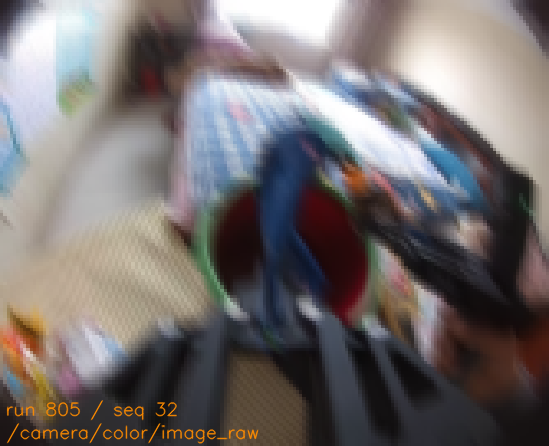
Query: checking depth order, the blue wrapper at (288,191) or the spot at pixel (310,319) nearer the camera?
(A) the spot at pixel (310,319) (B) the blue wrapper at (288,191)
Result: (A) the spot at pixel (310,319)
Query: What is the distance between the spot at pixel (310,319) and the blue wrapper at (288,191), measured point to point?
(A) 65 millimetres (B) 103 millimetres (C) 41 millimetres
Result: (A) 65 millimetres
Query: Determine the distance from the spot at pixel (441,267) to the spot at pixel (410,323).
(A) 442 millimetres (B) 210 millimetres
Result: (A) 442 millimetres
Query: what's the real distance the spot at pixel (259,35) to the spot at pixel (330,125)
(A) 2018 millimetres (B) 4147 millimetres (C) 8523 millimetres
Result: (A) 2018 millimetres
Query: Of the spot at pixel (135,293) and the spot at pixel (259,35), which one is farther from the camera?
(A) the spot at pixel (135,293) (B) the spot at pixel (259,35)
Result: (B) the spot at pixel (259,35)
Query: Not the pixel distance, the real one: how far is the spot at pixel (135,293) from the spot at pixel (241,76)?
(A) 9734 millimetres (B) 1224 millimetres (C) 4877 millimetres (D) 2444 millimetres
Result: (B) 1224 millimetres
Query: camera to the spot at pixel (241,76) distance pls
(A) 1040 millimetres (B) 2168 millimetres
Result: (A) 1040 millimetres
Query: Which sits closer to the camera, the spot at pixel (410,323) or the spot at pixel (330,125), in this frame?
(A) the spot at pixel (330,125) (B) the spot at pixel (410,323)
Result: (B) the spot at pixel (410,323)
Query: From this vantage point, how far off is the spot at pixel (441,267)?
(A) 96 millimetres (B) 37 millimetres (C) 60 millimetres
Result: (A) 96 millimetres
